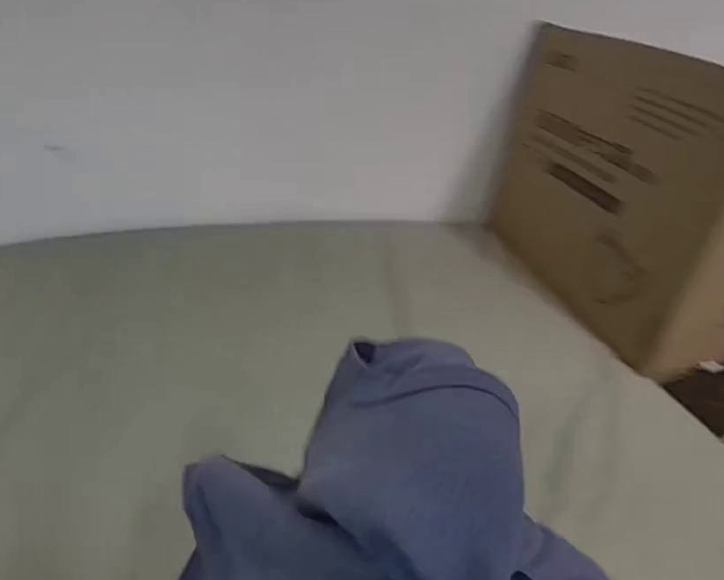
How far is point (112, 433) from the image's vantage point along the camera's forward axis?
0.490 meters

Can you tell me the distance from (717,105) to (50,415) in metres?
0.935

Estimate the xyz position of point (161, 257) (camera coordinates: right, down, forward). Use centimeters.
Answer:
(-35.3, -6.4, 84.7)

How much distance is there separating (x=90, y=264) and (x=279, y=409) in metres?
0.497

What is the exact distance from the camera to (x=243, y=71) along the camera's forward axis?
0.875 metres

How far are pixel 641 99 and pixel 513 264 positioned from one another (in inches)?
16.49

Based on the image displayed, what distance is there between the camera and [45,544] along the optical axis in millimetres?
362

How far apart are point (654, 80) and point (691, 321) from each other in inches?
15.56

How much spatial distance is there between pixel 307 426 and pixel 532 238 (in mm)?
665

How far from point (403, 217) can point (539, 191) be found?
12.26 inches

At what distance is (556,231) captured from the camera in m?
0.917

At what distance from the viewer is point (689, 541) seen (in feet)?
1.350

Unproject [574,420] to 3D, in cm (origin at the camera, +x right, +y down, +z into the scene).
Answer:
(26.8, 16.3, 57.7)

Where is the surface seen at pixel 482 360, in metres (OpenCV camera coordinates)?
(0.167, 0.097, 0.674)

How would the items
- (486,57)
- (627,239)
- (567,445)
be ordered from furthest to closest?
(486,57) > (627,239) > (567,445)

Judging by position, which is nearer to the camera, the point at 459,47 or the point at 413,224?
the point at 459,47

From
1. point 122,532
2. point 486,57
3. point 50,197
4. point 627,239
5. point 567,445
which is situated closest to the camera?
point 122,532

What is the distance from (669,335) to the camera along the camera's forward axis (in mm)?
653

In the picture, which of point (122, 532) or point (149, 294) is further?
point (149, 294)

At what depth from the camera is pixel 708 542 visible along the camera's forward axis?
408mm

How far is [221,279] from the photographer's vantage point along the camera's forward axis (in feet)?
2.625

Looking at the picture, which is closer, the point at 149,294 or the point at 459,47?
the point at 149,294

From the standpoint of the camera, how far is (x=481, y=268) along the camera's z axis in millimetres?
944
